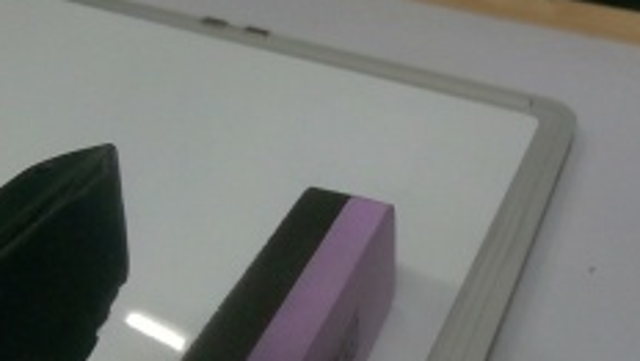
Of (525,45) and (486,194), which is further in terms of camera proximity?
(525,45)

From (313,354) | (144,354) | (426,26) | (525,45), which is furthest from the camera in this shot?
(426,26)

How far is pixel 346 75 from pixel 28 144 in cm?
17.0

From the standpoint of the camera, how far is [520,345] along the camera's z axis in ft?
0.695

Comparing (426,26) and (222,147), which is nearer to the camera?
(222,147)

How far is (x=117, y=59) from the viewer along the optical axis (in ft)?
1.207

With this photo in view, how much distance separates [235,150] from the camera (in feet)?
0.960

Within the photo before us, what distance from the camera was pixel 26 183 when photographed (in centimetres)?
7.7

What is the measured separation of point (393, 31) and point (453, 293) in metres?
0.226

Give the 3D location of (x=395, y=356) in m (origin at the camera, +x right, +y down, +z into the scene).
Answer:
(0.026, 0.059, 0.204)

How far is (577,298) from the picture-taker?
224mm

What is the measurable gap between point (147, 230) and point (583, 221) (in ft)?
0.607

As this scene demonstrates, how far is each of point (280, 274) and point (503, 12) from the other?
351 millimetres

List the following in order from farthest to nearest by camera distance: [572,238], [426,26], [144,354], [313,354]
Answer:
1. [426,26]
2. [572,238]
3. [144,354]
4. [313,354]

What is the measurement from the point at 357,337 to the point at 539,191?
120 millimetres

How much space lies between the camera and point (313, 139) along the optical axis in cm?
29.7

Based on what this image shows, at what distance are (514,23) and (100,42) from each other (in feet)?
0.904

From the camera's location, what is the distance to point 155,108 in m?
0.324

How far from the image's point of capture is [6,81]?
355 mm

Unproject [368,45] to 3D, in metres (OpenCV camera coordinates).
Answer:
(0.031, -0.087, 0.381)

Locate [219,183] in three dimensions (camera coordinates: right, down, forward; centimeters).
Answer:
(-4.5, 0.1, 27.6)

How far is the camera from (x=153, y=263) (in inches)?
9.57

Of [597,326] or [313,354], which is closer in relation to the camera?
[313,354]
